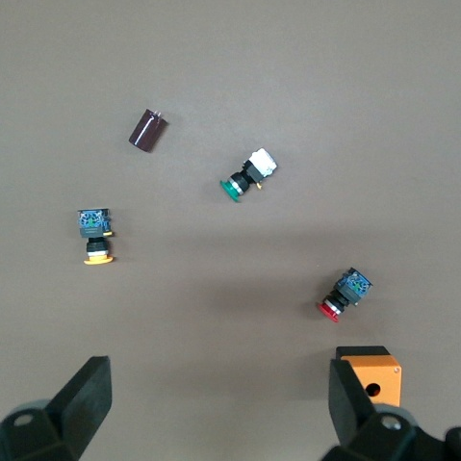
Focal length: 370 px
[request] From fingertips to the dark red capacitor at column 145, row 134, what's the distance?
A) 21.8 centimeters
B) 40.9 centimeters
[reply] B) 40.9 centimeters
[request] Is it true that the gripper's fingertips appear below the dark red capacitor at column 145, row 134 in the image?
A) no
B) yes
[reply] B) yes
